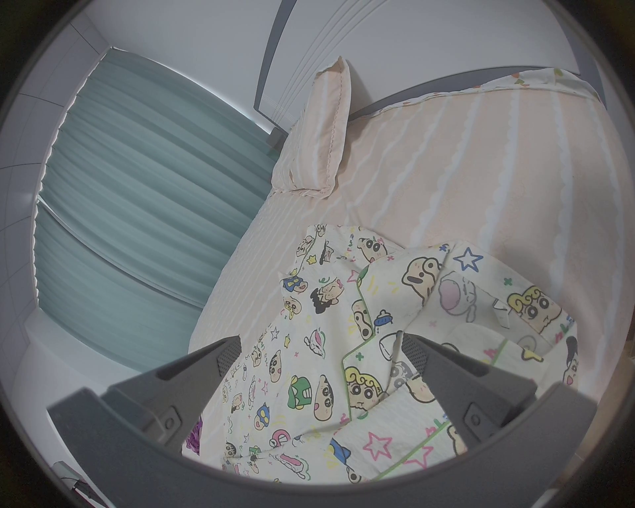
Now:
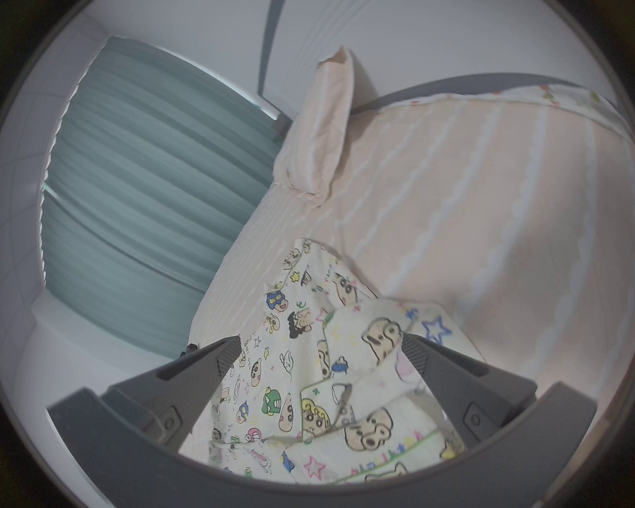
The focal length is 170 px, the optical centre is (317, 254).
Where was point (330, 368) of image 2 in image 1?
[372, 325]
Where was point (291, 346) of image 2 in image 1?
[318, 322]
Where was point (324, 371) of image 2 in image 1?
[366, 332]
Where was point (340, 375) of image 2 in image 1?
[386, 327]
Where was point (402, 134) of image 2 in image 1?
[398, 128]
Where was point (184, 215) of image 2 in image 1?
[181, 229]
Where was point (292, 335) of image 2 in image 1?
[318, 311]
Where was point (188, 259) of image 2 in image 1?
[184, 274]
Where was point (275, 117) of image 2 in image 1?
[269, 131]
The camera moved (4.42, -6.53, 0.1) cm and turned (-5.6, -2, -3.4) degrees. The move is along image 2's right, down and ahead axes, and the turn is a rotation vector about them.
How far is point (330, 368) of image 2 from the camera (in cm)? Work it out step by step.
Match in image 1: (372, 325)
Lens distortion: too large to triangulate
Estimated depth ≈ 16.5 cm
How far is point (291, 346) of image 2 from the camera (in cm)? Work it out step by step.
Match in image 1: (318, 322)
Lens distortion: too large to triangulate
Estimated depth ≈ 23.2 cm
